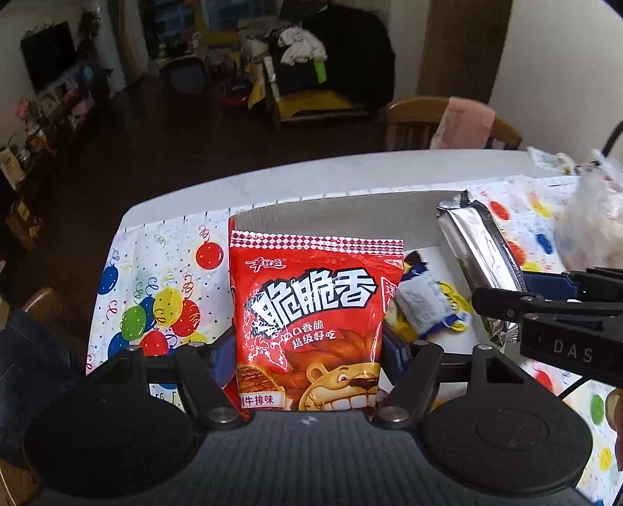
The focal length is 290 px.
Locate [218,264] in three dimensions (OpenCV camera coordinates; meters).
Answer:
(-0.124, 0.007, 0.388)

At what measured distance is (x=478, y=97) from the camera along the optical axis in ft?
6.681

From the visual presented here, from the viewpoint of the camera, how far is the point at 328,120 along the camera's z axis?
1.967 m

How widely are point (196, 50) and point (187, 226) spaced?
10.001ft

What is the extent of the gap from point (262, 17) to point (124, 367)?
4.736 metres

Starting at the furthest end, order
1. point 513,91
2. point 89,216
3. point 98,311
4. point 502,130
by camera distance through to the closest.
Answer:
point 89,216
point 513,91
point 502,130
point 98,311

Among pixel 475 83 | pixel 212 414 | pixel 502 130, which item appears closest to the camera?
pixel 212 414

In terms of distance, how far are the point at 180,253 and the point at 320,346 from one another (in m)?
0.336

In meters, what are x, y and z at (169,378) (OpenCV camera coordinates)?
(-0.048, 0.041, 0.087)

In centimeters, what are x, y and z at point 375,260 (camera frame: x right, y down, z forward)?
(3.4, 0.1, 14.7)

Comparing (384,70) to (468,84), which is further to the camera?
(468,84)

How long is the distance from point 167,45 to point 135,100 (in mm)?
791

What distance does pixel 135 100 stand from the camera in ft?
8.791

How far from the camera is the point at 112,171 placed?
1782 millimetres

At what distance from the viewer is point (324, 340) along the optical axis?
0.129 meters

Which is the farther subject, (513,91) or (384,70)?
(384,70)

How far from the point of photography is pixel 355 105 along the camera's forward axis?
1.800 m

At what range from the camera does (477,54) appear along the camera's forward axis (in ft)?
5.456

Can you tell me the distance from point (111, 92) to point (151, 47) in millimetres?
934

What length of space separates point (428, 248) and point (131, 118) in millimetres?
3143

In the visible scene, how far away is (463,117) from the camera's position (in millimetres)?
682

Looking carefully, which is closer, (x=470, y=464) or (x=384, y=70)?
(x=470, y=464)

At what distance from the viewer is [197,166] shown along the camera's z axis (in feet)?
5.682
